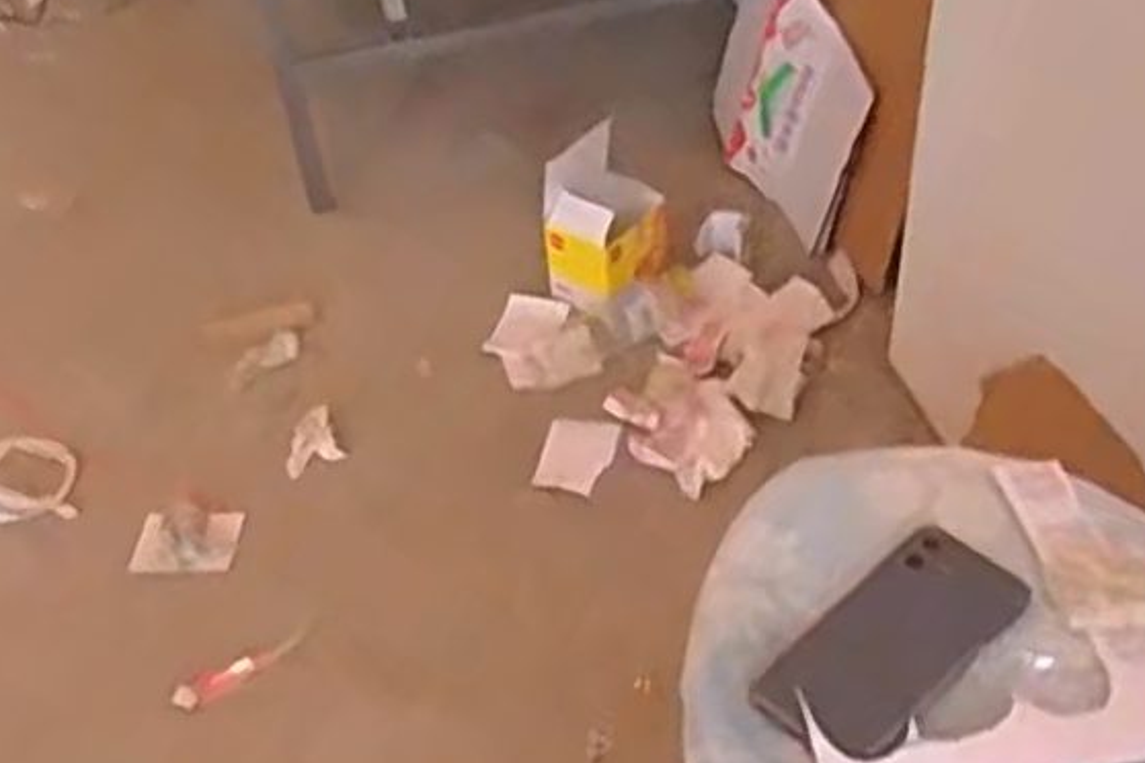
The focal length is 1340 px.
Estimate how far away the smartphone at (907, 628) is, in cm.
74.5
